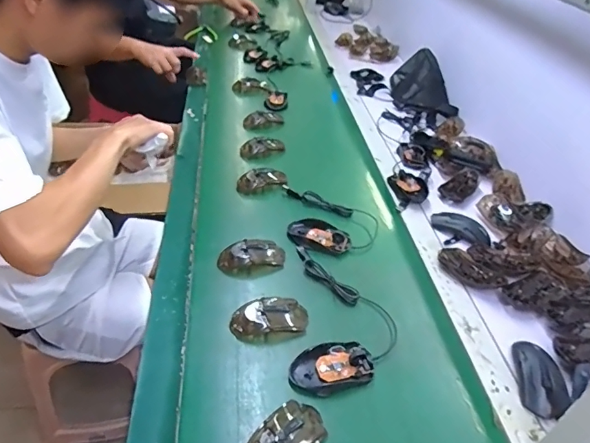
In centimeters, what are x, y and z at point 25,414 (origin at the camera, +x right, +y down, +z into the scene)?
(-81.5, 58.2, 133.5)

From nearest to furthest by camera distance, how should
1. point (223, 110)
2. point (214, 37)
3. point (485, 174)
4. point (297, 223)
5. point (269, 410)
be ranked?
1. point (269, 410)
2. point (297, 223)
3. point (485, 174)
4. point (223, 110)
5. point (214, 37)

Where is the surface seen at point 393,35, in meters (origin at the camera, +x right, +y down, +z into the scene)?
(0.422, -0.799, 1.920)

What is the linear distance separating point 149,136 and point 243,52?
0.926 metres

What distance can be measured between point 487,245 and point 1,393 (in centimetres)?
142.1

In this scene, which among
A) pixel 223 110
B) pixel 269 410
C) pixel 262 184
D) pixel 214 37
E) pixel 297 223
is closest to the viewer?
pixel 269 410

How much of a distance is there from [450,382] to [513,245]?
36.8 cm

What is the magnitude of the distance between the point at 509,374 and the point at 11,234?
69.2cm

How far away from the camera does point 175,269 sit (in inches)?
28.28

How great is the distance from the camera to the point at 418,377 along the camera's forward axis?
0.599 m

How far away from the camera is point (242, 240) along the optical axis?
756 mm

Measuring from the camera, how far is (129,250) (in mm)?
1056

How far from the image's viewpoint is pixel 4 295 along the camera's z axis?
0.828m

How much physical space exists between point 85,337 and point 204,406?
1.583 ft

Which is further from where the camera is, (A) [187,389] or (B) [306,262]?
(B) [306,262]

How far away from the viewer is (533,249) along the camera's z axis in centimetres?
85.7

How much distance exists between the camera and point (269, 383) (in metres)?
0.576

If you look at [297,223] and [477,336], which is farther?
[297,223]

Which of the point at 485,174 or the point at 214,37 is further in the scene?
the point at 214,37

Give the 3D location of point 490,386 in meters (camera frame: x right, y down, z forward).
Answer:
(0.265, 0.224, 0.609)

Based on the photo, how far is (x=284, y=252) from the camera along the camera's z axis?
76.9 cm

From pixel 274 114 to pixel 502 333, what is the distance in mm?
757

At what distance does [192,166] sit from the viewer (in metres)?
0.959
